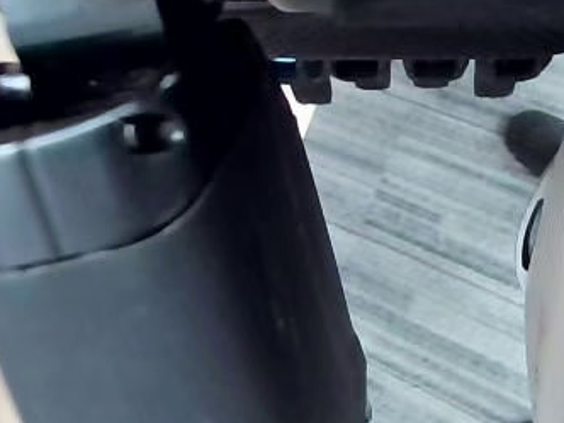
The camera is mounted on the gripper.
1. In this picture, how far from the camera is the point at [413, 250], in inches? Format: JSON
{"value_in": 22.0}
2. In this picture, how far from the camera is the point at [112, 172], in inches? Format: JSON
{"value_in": 1.8}
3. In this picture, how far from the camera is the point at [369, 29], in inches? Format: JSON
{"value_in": 2.7}
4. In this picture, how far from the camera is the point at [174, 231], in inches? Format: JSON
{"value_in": 1.9}
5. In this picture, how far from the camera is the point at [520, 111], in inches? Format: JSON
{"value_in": 19.7}
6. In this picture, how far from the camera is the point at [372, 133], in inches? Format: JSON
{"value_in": 22.8}
